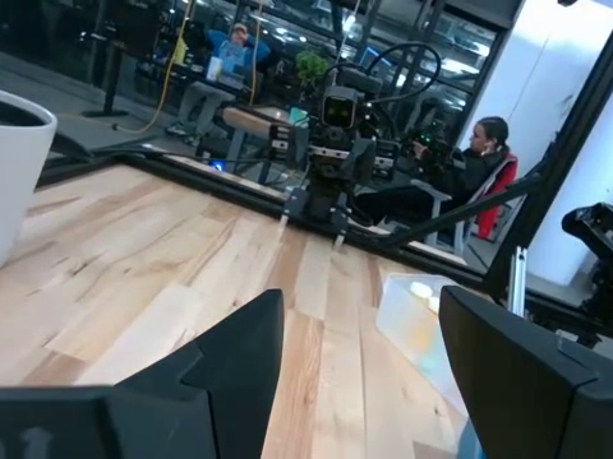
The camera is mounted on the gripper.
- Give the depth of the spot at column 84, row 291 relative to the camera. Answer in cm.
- The spot at column 84, row 291 sits about 38.8 cm away.
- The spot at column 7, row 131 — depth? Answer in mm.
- Maybe 308 mm.
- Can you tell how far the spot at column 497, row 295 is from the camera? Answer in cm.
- Roughly 77.0 cm from the viewpoint.
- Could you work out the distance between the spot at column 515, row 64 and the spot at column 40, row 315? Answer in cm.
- approx 463.6 cm
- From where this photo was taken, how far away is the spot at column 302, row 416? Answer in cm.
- It's about 33.5 cm away.
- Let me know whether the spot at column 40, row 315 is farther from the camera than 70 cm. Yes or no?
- No
